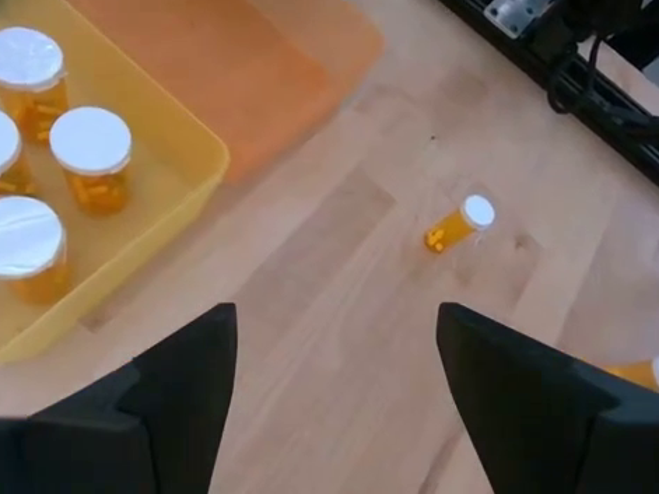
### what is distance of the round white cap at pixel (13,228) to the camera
23.4 centimetres

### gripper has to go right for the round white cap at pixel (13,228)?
No

